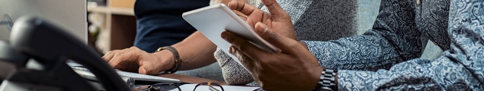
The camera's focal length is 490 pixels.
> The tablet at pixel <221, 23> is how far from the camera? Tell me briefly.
The depth is 0.909 m.
